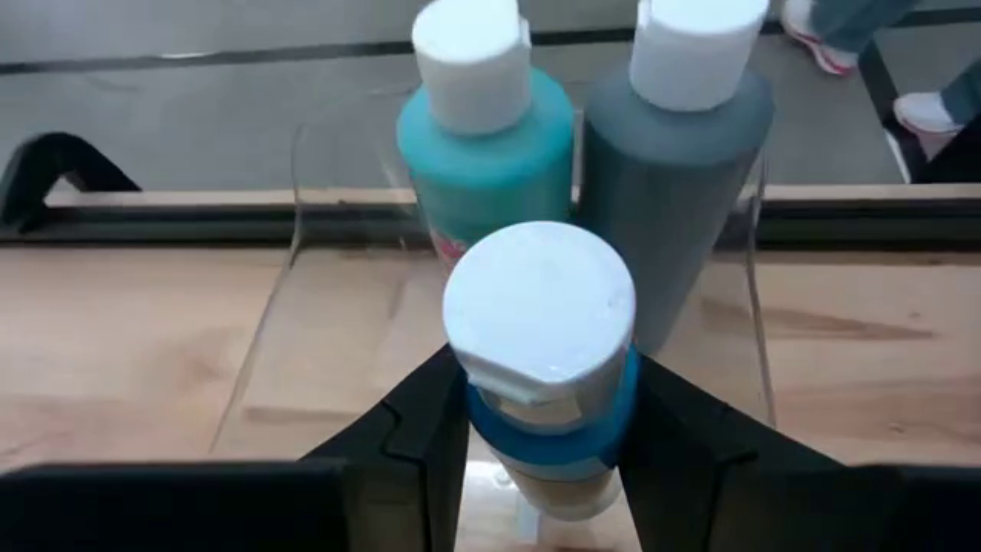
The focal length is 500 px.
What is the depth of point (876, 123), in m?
1.394
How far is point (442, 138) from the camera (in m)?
0.128
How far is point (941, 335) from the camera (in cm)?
23.1
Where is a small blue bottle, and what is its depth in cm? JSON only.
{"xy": [485, 120], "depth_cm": 11.8}
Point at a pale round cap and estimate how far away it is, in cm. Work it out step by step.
Location: (696, 32)
Edge pixels: (632, 55), (748, 55)
Size in pixels = 748 − 632 = 116 px
Actual size ≈ 2.6 cm
Depth = focal length × actual size / size in pixels = 500 × 2.6 / 116 = 11.2 cm
